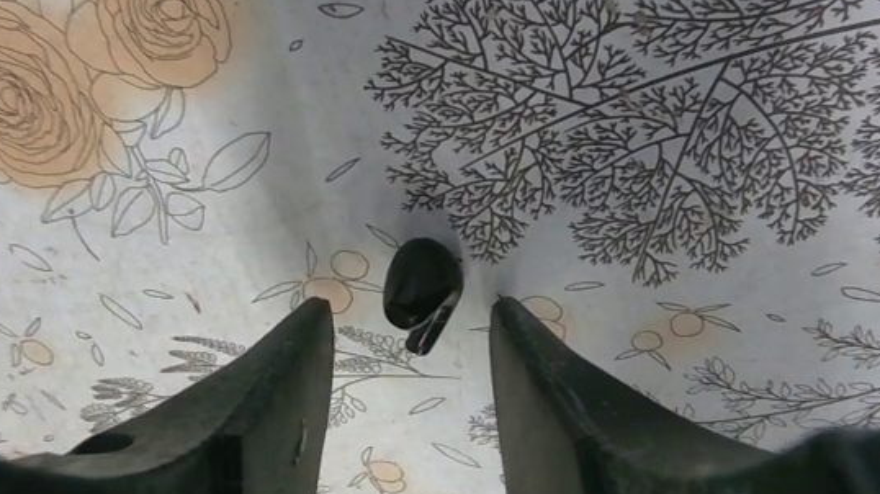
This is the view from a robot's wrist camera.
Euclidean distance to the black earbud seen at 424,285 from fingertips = 0.9 centimetres
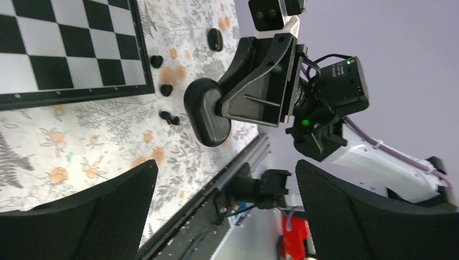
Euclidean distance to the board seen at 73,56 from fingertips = 23.7 centimetres
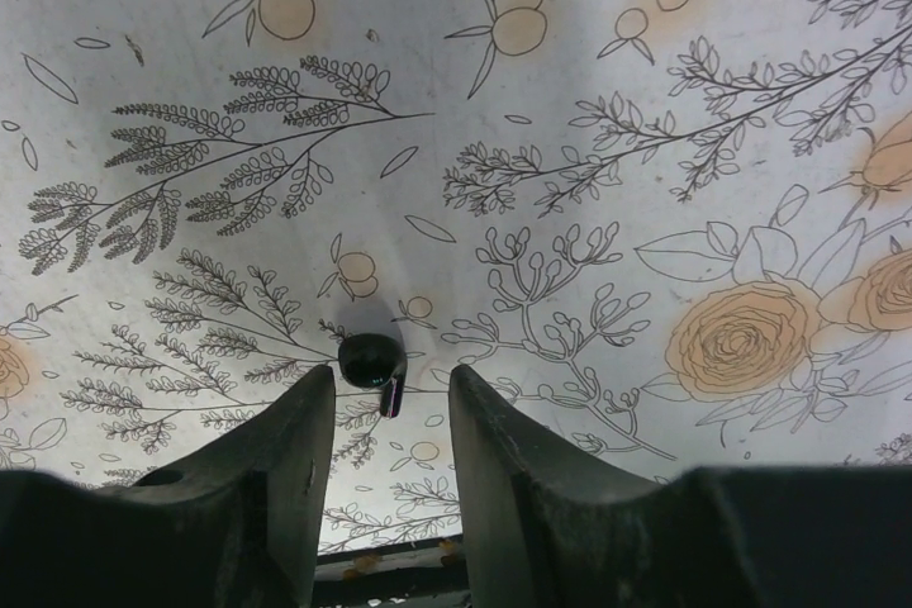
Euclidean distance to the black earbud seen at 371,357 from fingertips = 0.8 centimetres
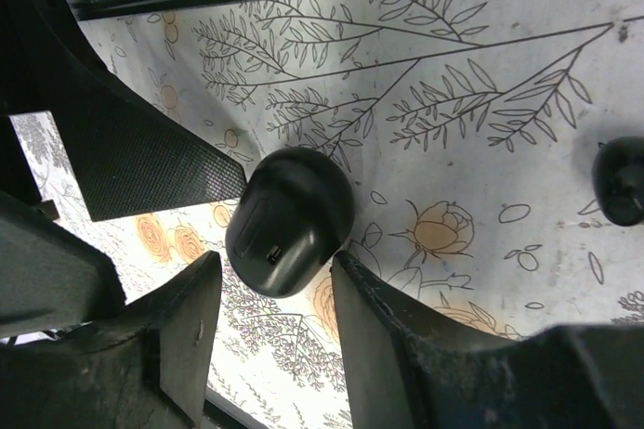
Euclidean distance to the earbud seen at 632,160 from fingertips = 10.4 centimetres
